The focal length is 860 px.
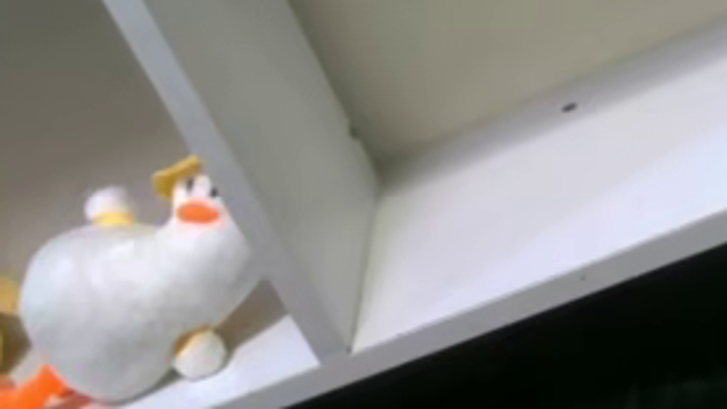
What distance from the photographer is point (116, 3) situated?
0.279 metres

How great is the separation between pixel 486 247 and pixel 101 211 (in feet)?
0.560

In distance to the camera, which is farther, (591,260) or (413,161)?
(413,161)

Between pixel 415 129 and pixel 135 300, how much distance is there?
20.8 cm

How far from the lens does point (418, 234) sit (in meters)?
0.392

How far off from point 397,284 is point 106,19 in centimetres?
21.0

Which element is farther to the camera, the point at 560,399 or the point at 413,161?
the point at 413,161

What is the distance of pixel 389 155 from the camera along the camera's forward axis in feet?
1.647

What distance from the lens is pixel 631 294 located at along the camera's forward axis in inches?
16.66

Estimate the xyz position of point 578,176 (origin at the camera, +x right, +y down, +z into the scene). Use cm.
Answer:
(9.3, -1.2, 36.7)

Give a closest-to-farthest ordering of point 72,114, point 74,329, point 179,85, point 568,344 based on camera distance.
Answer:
point 179,85 < point 74,329 < point 568,344 < point 72,114

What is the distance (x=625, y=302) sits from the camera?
425 millimetres

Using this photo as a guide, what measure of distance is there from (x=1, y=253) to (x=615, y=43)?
0.363 metres

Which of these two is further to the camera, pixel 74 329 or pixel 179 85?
pixel 74 329

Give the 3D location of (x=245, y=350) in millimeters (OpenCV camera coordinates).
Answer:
(-49, 62, 366)

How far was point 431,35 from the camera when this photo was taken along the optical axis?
474 millimetres

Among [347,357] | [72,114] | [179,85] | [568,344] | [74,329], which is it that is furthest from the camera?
[72,114]

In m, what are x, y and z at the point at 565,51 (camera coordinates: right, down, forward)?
(0.113, -0.085, 0.475)

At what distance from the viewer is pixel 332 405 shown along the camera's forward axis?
1.536 ft

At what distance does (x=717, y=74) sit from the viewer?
0.396 m

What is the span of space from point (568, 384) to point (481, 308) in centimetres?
10.7

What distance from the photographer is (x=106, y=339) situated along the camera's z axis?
35.7 centimetres
